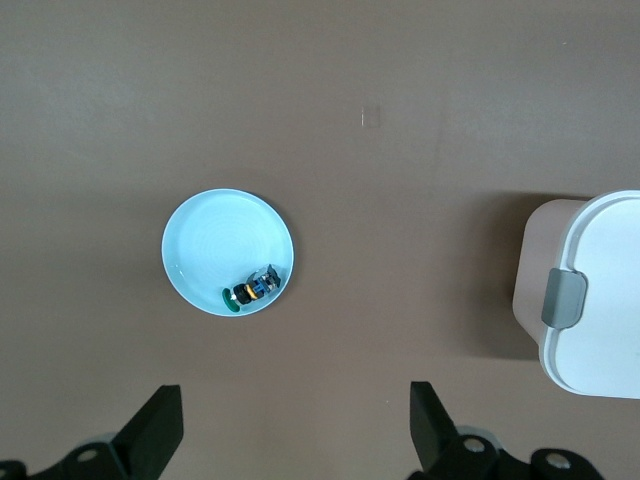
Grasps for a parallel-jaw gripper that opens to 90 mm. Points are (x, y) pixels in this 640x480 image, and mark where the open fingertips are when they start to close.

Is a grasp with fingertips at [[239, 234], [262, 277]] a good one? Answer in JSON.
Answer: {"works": false, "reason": "too_narrow"}

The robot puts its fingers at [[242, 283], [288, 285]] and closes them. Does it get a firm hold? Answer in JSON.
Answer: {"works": false, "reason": "slips"}

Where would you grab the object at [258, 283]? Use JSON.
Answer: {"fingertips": [[248, 269], [282, 299]]}

